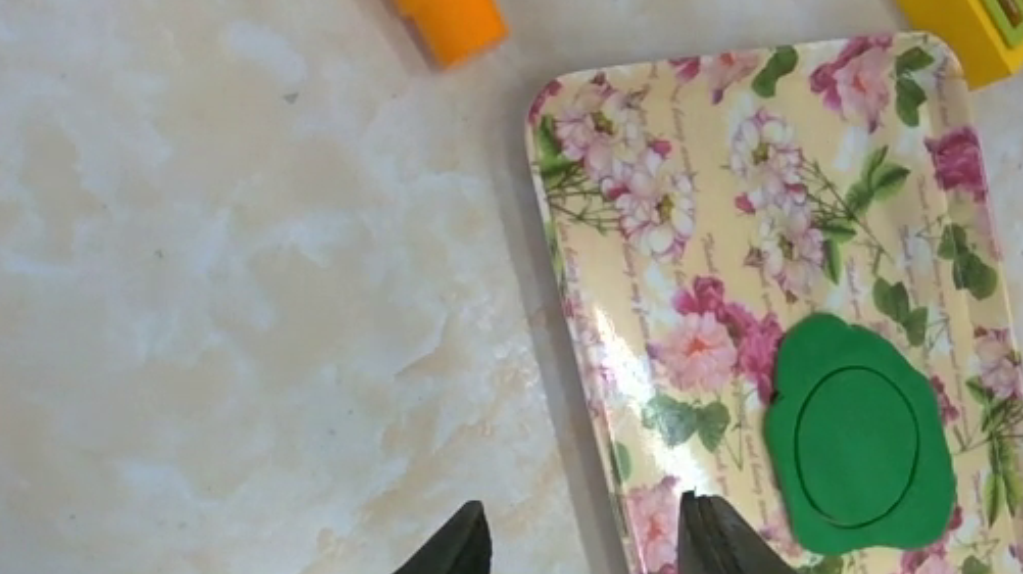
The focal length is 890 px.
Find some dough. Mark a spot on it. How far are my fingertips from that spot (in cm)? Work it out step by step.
Where the fingertips would meet: pixel (596, 519), depth ≈ 14.9 cm
Dough: pixel (860, 436), depth ≈ 36.2 cm
Forward = object depth - fingertip depth = 36.2 - 14.9 = 21.3 cm
Right of the fingertips ≈ 10.8 cm
Down from the fingertips ≈ -0.6 cm
Distance = sqrt(forward^2 + right^2 + down^2) = sqrt(21.3^2 + 10.8^2 + (-0.6)^2) = 23.9 cm
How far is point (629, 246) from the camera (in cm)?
32.3
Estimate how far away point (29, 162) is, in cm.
24.4
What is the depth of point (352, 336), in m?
0.283
